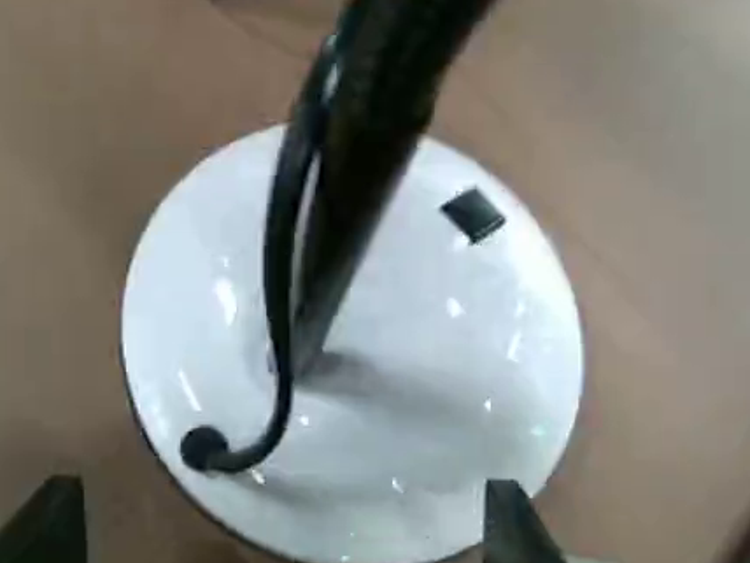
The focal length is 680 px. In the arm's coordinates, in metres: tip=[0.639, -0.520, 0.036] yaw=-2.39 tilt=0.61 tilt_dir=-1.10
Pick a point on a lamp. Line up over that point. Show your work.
Lamp: pixel (290, 542)
Where the gripper would land: (276, 504)
Offset right in the image ≈ 0.004 m
Offset up in the image ≈ -0.009 m
Image right, in the arm's axes = (cos(yaw), sin(yaw)) = (cos(-2.39), sin(-2.39)) = (-0.731, -0.683)
Image up, in the arm's axes = (-sin(yaw), cos(yaw)) = (0.683, -0.731)
Move = offset right * image right + offset up * image up = 0.004 * (-0.731, -0.683) + (-0.009) * (0.683, -0.731) = (-0.009, 0.004) m
Goal = tip + move = (0.639, -0.520) + (-0.009, 0.004) = (0.630, -0.516) m
Distance to move = sqrt((-0.009)^2 + 0.004^2) = 0.010 m
Already lined up (within 0.02 m)? 0.010 < 0.02, so yes
